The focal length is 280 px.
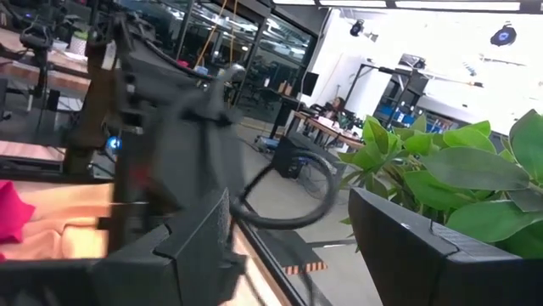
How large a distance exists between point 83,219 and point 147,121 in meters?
0.422

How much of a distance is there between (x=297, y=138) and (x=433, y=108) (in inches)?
107.72

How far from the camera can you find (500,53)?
4.153 metres

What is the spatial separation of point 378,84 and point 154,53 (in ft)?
17.871

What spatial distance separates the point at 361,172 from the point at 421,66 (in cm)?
565.9

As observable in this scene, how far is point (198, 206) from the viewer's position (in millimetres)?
86

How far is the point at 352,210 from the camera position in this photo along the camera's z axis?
0.343 feet

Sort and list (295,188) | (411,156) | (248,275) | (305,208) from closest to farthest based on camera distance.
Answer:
1. (411,156)
2. (248,275)
3. (305,208)
4. (295,188)

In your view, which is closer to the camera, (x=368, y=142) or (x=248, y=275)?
(x=368, y=142)

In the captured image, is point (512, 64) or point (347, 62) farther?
point (347, 62)

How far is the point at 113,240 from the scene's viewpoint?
19.4 cm

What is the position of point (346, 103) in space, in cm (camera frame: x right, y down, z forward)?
(147.2, -92.6, 529.7)

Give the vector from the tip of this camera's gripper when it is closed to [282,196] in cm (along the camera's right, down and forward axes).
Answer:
(13.7, 52.3, 322.3)

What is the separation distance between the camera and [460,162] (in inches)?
6.11

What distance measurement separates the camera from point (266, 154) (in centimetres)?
461.4

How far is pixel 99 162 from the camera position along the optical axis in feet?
2.226

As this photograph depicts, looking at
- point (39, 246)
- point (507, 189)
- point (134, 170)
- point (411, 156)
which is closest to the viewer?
point (507, 189)

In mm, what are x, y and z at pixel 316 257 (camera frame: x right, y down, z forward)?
(379, 864, 2262)

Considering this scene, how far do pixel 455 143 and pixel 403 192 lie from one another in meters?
0.071

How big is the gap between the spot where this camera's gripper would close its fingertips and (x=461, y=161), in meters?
0.109

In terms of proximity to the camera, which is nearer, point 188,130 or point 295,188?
point 188,130

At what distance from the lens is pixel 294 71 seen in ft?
18.294

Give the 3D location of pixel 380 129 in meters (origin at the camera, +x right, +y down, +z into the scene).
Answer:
(0.101, -0.020, 0.251)

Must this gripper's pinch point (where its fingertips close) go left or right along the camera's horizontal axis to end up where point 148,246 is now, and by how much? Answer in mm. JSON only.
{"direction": "left", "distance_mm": 38}

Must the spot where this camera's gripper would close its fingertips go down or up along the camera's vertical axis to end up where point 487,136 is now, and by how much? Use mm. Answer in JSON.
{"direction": "up", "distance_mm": 30}

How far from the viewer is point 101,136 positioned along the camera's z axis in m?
0.612

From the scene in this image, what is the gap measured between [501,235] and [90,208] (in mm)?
594
